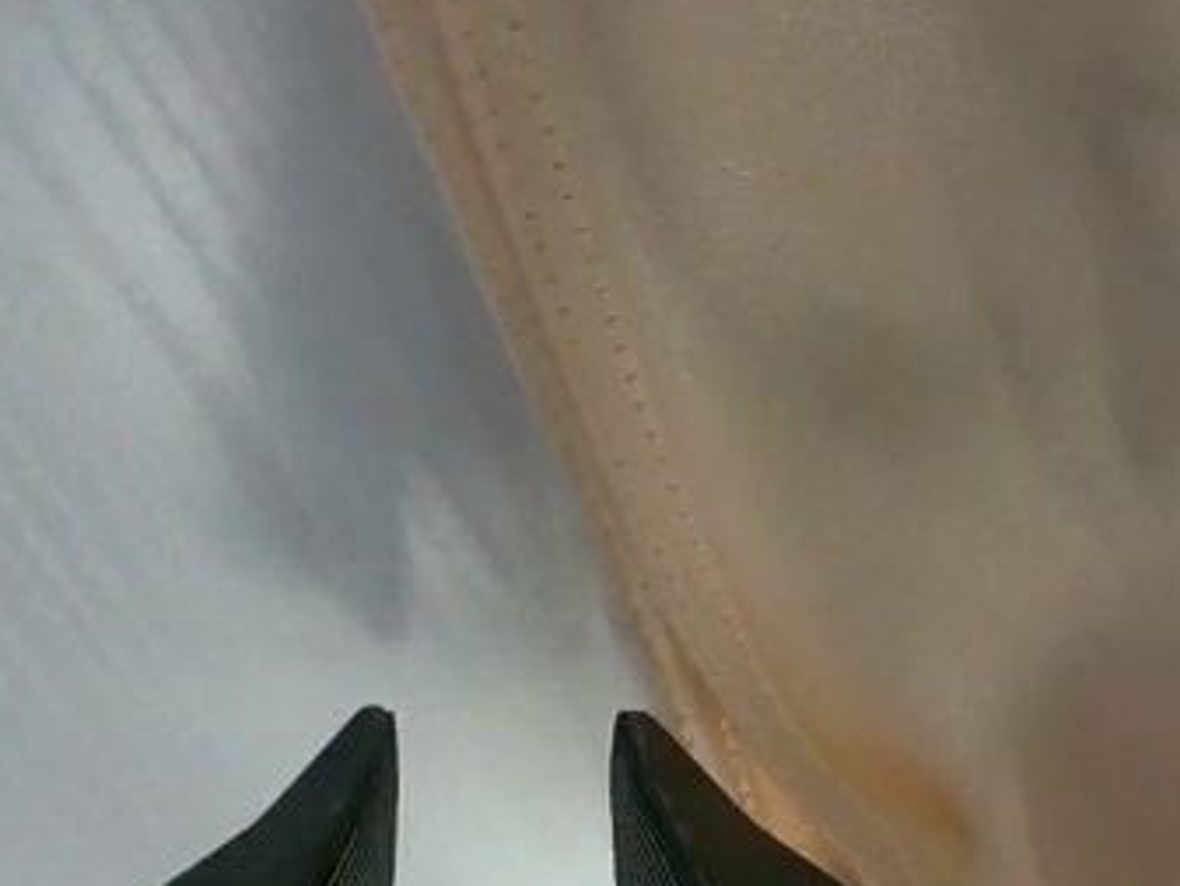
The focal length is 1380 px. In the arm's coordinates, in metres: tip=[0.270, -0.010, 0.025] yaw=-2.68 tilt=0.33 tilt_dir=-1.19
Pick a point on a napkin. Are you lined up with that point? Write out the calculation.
Napkin: pixel (1052, 355)
Where the gripper would land: (494, 654)
Offset right in the picture ≈ 0.057 m
Offset up in the picture ≈ 0.039 m
Picture right, in the arm's axes = (cos(yaw), sin(yaw)) = (cos(-2.68), sin(-2.68)) = (-0.895, -0.445)
Picture up, in the arm's axes = (-sin(yaw), cos(yaw)) = (0.445, -0.895)
Move = offset right · picture right + offset up · picture up = 0.057 · (-0.895, -0.445) + 0.039 · (0.445, -0.895) = (-0.034, -0.060) m
Target = tip + move = (0.270, -0.010) + (-0.034, -0.060) = (0.236, -0.070) m
Distance to move = √((-0.034)² + (-0.060)²) = 0.069 m
Lined up (within 0.02 m)? 0.069 ≥ 0.02, so no
